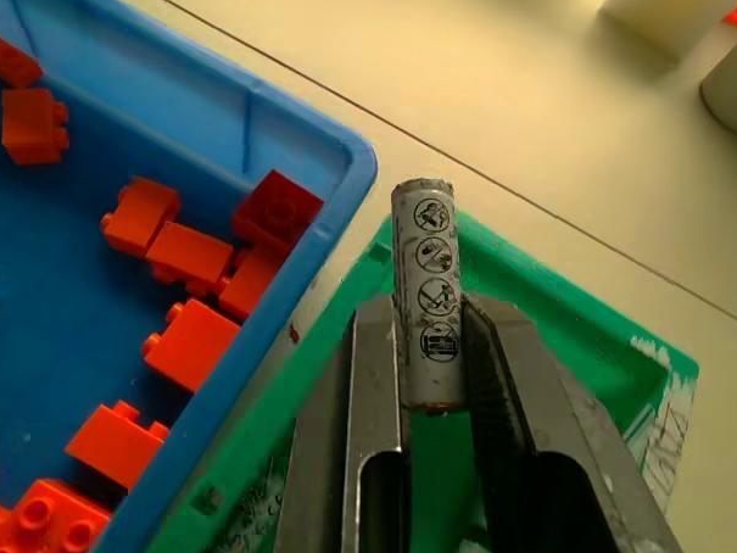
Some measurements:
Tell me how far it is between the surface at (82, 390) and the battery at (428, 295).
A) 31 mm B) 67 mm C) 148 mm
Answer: C
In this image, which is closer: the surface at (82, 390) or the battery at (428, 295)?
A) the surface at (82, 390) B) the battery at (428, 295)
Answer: B
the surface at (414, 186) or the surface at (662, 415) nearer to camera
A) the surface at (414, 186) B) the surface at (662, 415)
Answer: A
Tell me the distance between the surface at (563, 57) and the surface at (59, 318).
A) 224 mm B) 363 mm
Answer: B
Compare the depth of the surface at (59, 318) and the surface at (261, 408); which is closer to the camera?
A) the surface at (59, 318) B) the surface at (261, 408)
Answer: B
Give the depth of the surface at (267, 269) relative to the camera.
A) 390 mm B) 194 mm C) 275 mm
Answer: B
